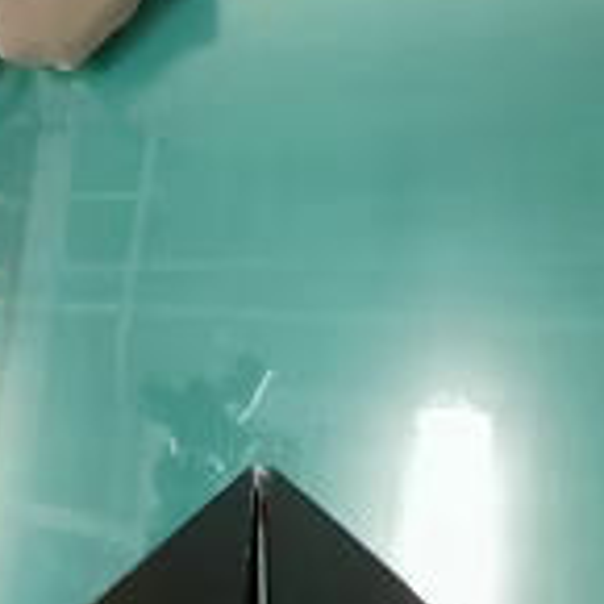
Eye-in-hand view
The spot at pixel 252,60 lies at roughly 21.4in from the camera.
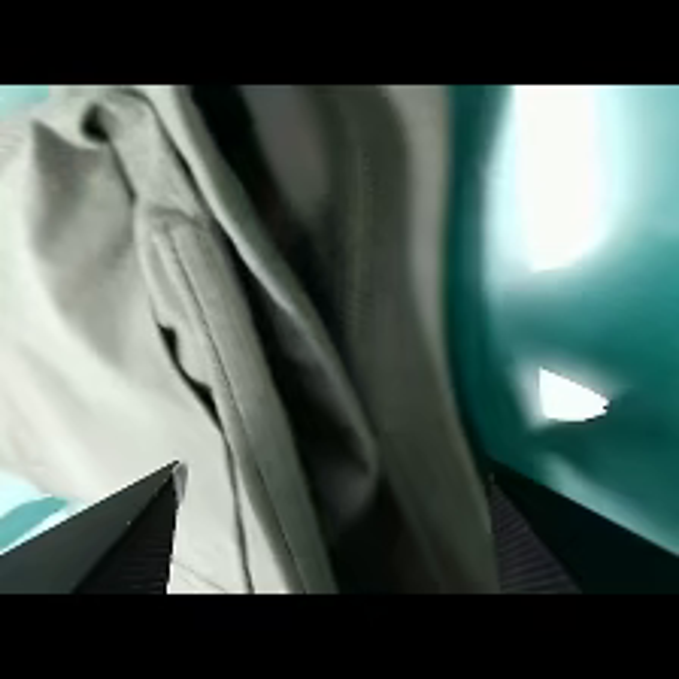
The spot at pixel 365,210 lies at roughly 5.4in from the camera.
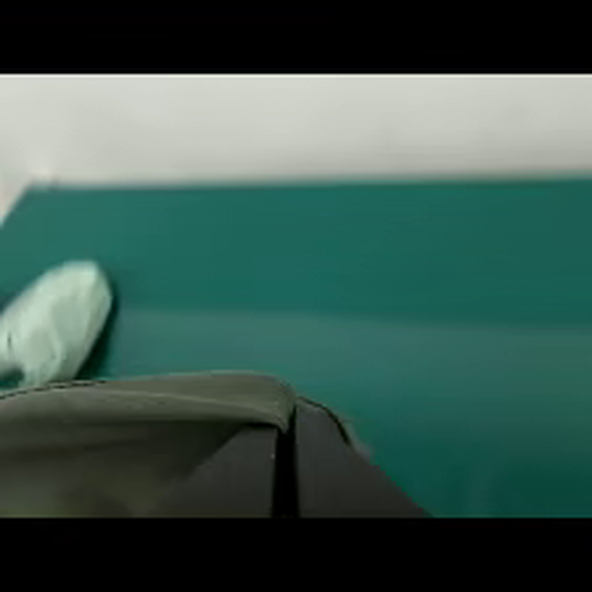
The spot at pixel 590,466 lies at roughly 17.9in from the camera.
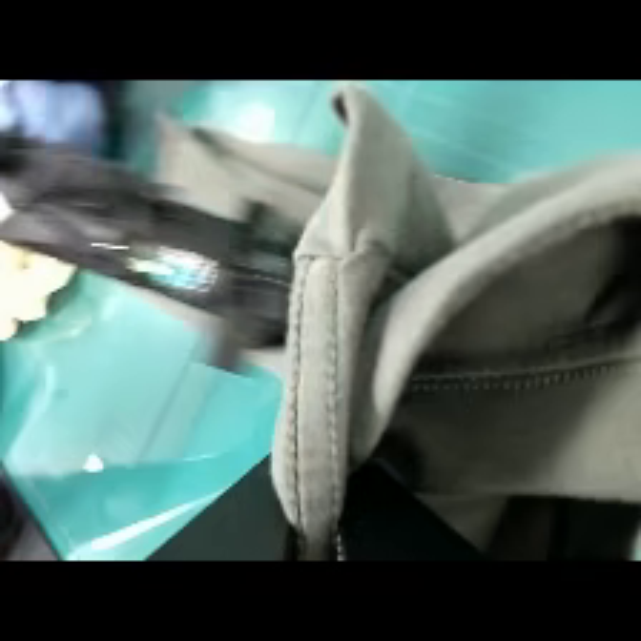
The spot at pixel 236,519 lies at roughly 4.6in from the camera.
